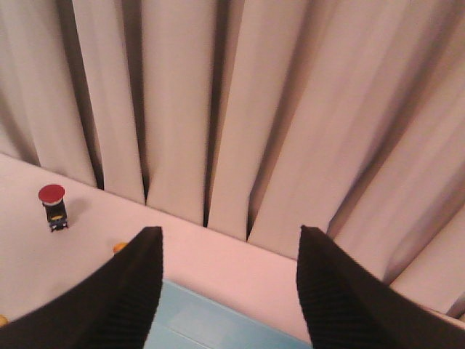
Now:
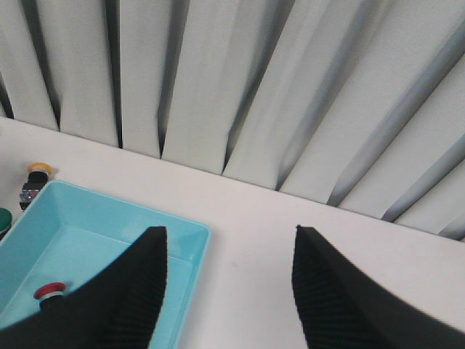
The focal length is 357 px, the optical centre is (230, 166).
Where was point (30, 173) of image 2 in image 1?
[115, 254]
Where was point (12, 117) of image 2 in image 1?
[102, 188]
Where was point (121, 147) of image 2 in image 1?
[206, 225]
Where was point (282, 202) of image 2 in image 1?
hidden
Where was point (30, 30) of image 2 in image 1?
[134, 108]
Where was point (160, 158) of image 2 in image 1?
[246, 241]
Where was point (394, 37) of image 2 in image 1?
out of view
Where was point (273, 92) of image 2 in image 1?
[397, 183]
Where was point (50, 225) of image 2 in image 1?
hidden
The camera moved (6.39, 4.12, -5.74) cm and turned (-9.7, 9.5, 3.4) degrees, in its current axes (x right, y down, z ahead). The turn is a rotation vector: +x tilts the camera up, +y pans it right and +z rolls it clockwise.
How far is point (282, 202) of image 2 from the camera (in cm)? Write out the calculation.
In image 1: hidden, so can't triangulate
Depth by eye ≈ 69.7 cm
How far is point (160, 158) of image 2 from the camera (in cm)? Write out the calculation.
In image 1: (246, 241)
Lens distortion: small
Without the rotation = (246, 241) rotated by (9.7, -9.5, -3.4) degrees = (189, 180)
Shift in x = 189 - 160 = 29 px
Pixels from centre = 189 - 230 = -41 px
Depth = (focal length × move right - pixels from centre × move ahead) / shift = (357 × 6.39 - (-41) × (-5.74)) / 29 = (2281.23 - 235.34) / 29 = 2045.89 / 29 = 70.5 cm
